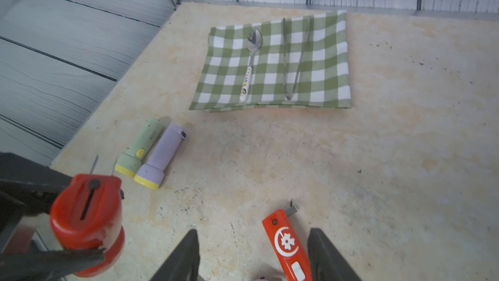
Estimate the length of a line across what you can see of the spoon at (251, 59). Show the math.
Actual size ≈ 15.5 cm
Opposite edges: (247, 97), (256, 28)
Size in the image = √((256 − 247)² + (97 − 28)²) = 70 px
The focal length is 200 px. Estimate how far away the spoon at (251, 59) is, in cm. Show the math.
Depth = focal length × actual size ÷ size in the image = 200 × 15.5 ÷ 70 = 44.3 cm
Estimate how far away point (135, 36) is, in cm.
63.1
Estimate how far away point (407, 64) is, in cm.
33.1
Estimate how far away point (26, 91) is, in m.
0.47
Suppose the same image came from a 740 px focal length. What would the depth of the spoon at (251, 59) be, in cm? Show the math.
Depth = focal length × actual size ÷ size in the image = 740 × 15.5 ÷ 70 = 163.9 cm
